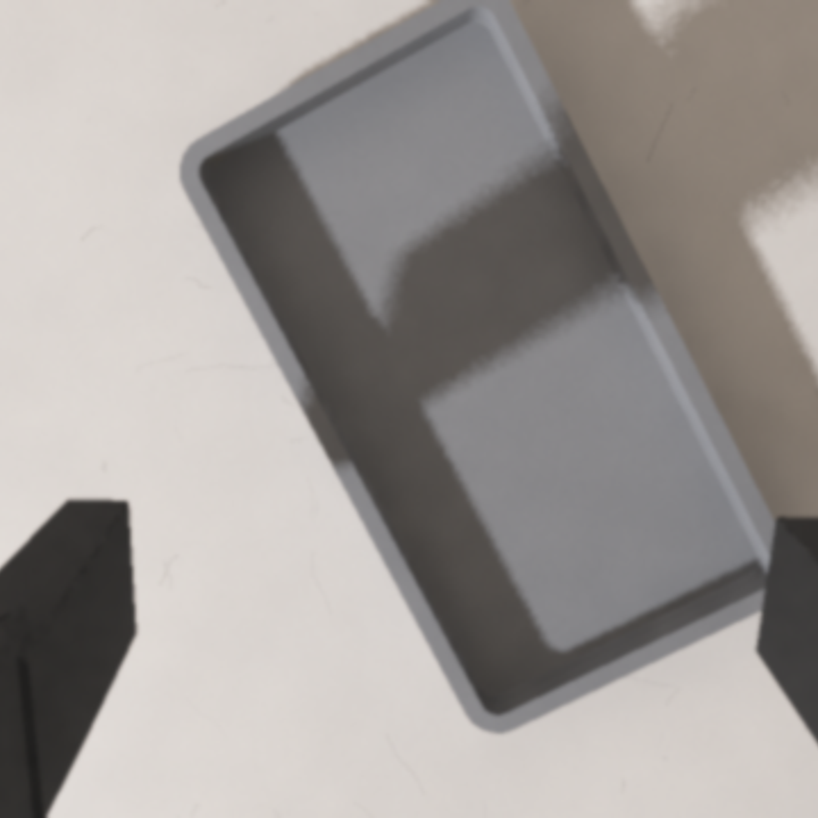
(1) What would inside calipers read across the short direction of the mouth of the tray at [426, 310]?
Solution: 0.055 meters
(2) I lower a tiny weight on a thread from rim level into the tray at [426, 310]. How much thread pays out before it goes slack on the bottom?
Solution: 0.009 meters
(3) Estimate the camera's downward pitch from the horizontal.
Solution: 84 deg
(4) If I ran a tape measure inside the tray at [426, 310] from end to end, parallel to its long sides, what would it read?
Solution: 0.108 meters
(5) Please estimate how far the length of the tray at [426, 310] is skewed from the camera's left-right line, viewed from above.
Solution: 62 deg
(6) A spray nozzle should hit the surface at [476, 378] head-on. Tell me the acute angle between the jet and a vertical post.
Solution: 0 deg
